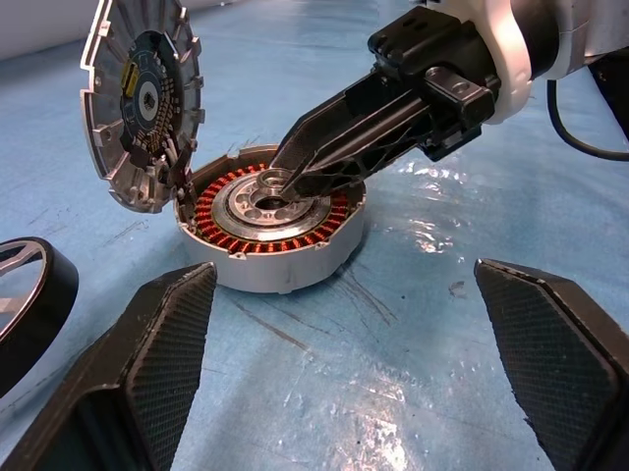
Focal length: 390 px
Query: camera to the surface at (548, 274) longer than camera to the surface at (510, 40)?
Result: No.
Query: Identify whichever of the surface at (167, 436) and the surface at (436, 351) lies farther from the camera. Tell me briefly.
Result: The surface at (436, 351) is more distant.
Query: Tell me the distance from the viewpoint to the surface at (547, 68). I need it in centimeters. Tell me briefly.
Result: I'd estimate 17.0 cm.
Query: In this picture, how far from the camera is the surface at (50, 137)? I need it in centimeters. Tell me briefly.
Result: Roughly 32.1 cm from the viewpoint.
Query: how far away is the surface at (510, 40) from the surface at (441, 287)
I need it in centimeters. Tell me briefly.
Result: Roughly 10.6 cm in a straight line.
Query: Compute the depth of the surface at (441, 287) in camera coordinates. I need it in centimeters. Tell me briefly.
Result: 18.3 cm.
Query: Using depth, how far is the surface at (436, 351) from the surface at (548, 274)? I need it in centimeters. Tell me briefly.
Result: That's roughly 8.1 cm.
